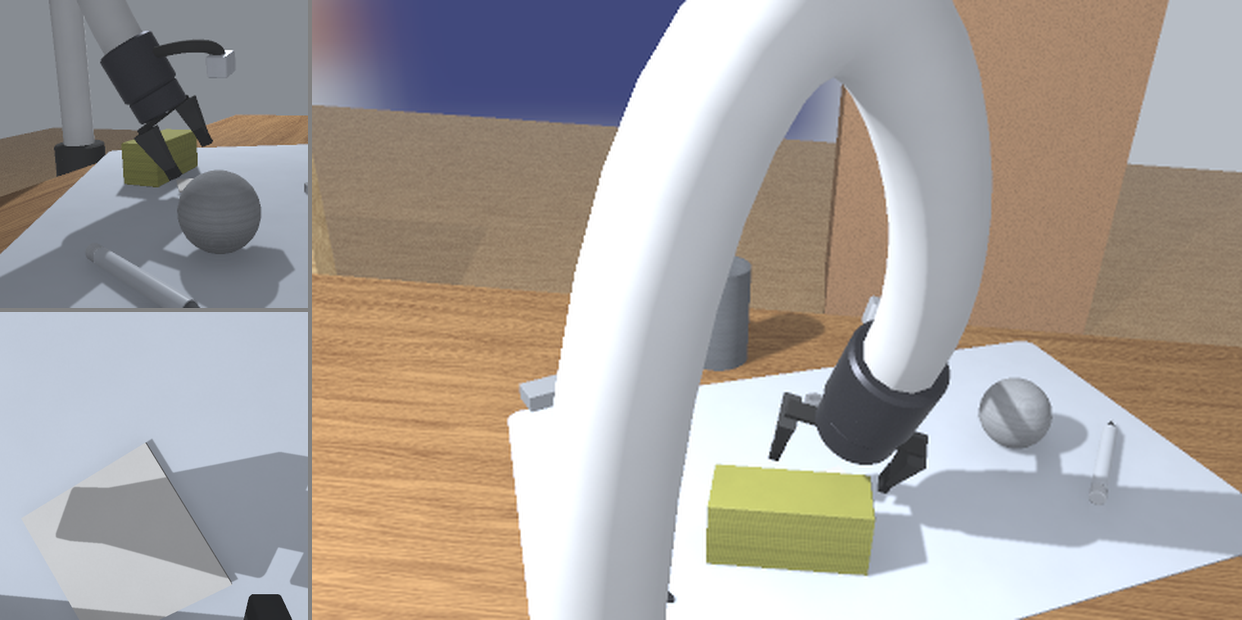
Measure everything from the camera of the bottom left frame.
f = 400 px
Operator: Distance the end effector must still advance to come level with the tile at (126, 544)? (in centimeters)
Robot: 3 centimeters.
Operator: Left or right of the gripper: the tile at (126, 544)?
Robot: Right.
